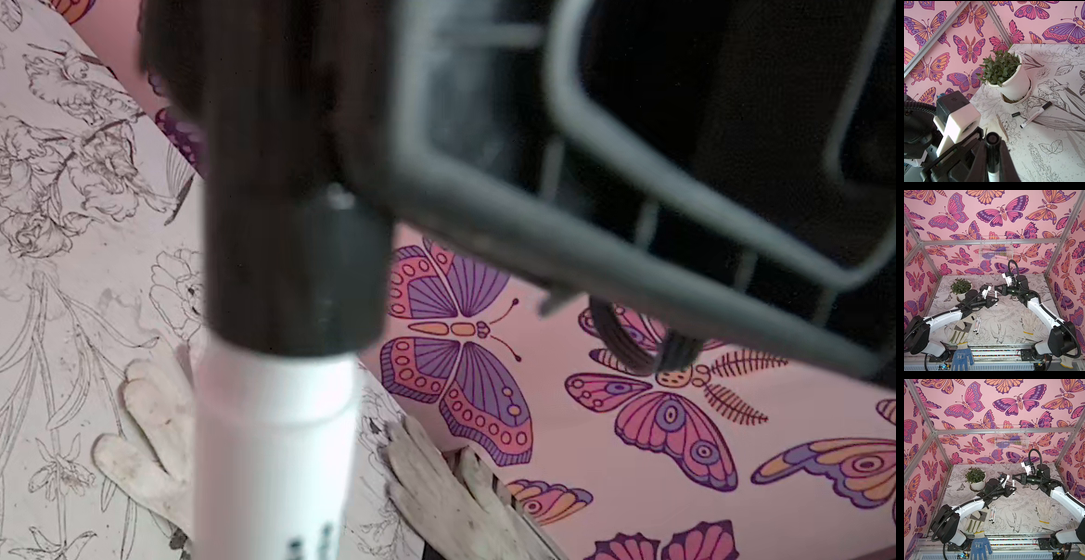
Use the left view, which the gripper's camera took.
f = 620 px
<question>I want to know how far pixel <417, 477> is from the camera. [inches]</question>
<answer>Estimated at 23 inches.</answer>
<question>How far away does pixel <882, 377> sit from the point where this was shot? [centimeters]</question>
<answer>Depth: 9 centimeters.</answer>
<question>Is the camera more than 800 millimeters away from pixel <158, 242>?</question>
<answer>No</answer>
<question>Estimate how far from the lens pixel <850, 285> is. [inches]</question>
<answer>Roughly 3 inches.</answer>
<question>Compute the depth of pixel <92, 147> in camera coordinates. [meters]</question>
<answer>Pixel <92, 147> sits about 0.47 meters away.</answer>
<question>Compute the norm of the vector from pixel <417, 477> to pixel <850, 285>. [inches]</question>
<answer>Somewhere around 21 inches.</answer>
